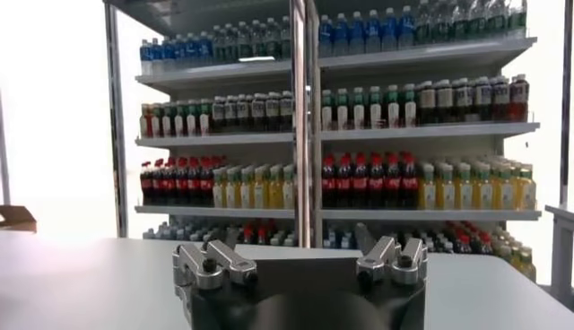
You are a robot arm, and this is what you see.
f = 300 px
1. camera to point column 333, row 201 distance pls
[A] 4 feet
[B] 7 feet
A
2. How far back from the lens is point column 25, row 252? No need to be exact.
2 feet.
3. Compare the depth of point column 63, row 168 and point column 552, row 189. Which is farther?
[A] point column 63, row 168
[B] point column 552, row 189
A
4. Determine the distance from point column 552, row 189 to point column 322, row 247.
[A] 8 feet
[B] 15 feet
[C] 4 feet
C
5. Point column 172, row 21 is how far from point column 63, row 168?
[A] 5 feet
[B] 3 feet
[C] 1 foot
A
6. Identify whichever of point column 345, row 185 and point column 172, row 21 lies farther from the camera.
[A] point column 172, row 21
[B] point column 345, row 185
A
7. How far away from the viewer does point column 322, row 247 sit?
[A] 5 feet
[B] 2 feet
A
